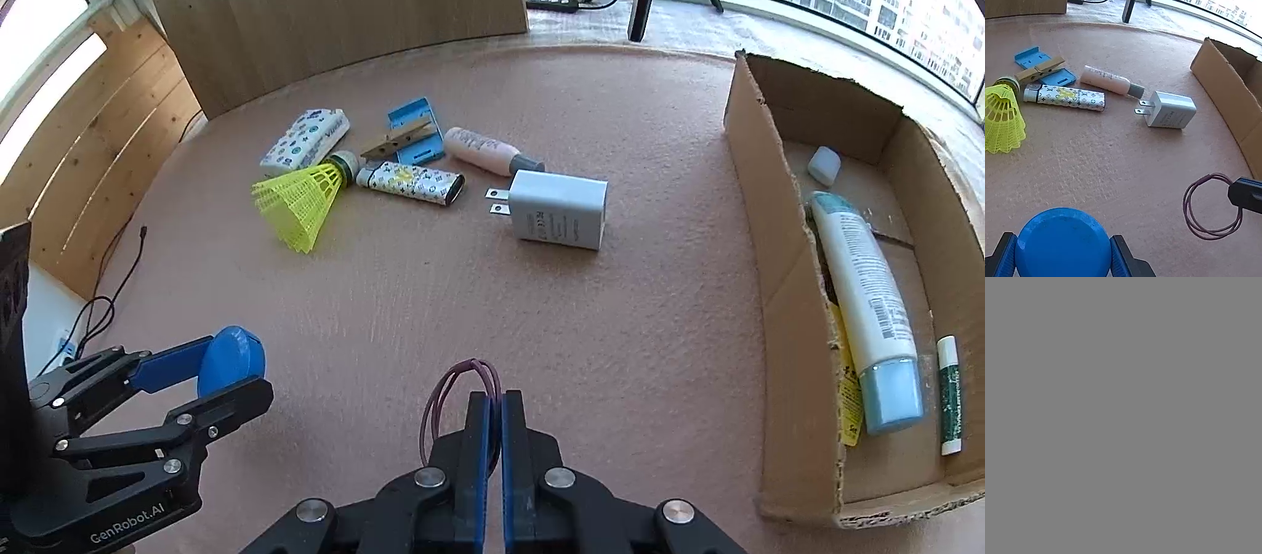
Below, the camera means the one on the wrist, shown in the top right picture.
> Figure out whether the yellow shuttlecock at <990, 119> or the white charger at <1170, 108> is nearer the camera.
The yellow shuttlecock is closest.
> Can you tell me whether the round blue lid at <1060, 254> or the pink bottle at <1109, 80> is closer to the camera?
I'd say the round blue lid.
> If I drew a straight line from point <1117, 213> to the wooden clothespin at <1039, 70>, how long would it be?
Roughly 16.4 cm.
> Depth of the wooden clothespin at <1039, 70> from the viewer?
The camera is 22.6 cm from the wooden clothespin at <1039, 70>.
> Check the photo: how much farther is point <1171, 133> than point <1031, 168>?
That's about 7.8 cm.
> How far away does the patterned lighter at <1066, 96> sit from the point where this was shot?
22.2 cm from the camera.
